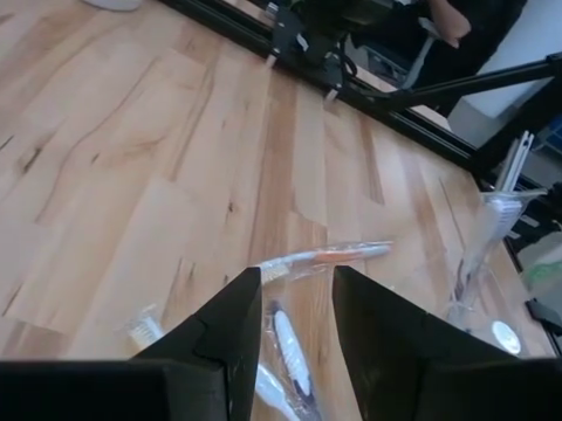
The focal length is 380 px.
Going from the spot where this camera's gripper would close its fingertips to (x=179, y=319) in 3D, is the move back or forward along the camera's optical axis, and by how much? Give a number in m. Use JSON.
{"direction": "forward", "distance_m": 0.139}

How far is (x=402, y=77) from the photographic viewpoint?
223.2cm

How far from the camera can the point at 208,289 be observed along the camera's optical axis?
0.274 metres

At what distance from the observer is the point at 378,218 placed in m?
0.447

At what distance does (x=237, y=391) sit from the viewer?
6.4 centimetres

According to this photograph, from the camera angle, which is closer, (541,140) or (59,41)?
(59,41)

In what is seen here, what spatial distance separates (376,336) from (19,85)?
0.351 m

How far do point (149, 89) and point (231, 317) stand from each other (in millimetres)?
366

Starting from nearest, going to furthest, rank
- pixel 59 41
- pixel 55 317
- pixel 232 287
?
pixel 232 287, pixel 55 317, pixel 59 41

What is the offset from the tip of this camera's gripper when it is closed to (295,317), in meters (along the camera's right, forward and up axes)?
(0.005, 0.188, -0.064)

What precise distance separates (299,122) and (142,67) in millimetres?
200

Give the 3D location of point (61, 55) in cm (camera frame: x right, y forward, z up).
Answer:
(-20.8, 35.0, 14.7)

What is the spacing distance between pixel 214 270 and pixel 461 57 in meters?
2.197

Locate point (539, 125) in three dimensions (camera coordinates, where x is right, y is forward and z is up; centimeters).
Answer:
(41.1, 61.6, 13.5)

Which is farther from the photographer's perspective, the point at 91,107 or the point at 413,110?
the point at 413,110

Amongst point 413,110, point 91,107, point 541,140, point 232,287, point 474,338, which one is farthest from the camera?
point 413,110

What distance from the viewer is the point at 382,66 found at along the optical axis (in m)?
2.228

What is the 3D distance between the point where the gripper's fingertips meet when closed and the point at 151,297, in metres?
0.171

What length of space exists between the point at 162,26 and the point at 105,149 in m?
0.250

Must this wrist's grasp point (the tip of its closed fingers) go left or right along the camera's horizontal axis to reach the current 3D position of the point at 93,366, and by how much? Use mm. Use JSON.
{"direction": "left", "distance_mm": 23}

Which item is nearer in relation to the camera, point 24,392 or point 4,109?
point 24,392

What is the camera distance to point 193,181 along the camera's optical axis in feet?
1.096

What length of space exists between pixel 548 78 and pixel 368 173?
1.254ft

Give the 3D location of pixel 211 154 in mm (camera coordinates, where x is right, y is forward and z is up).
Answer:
(-68, 369, 54)

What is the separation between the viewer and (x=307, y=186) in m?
0.416

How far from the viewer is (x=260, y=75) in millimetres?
527

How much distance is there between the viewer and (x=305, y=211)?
38.7 centimetres
